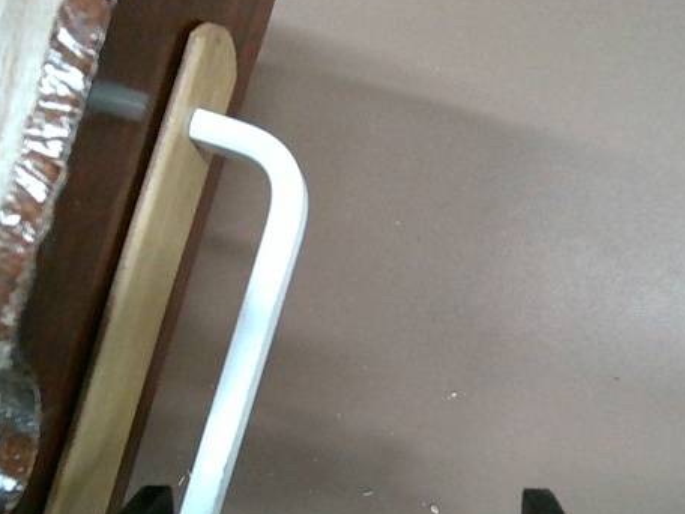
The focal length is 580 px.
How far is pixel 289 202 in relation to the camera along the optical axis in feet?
0.447

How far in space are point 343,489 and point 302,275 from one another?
10.6 cm

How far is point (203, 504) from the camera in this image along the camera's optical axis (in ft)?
0.439

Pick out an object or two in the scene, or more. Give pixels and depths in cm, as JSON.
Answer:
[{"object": "handle", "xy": [254, 323], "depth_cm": 13.5}]

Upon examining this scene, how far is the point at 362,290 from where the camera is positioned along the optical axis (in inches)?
11.17

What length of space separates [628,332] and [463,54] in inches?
6.14

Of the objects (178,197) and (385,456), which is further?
(385,456)

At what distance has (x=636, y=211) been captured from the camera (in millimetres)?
268

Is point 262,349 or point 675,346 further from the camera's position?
point 675,346

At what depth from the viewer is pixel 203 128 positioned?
14.3 cm

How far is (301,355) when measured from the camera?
0.285 m

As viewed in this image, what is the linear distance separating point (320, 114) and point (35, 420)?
0.694ft

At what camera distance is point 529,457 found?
26.3 centimetres

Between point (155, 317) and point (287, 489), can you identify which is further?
point (287, 489)

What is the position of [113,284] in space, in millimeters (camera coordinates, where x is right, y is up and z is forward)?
(-52, -6, 135)

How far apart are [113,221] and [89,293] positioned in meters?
0.016

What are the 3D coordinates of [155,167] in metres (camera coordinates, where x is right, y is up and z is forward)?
(-0.042, 0.020, 0.138)

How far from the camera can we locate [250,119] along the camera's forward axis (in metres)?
0.301
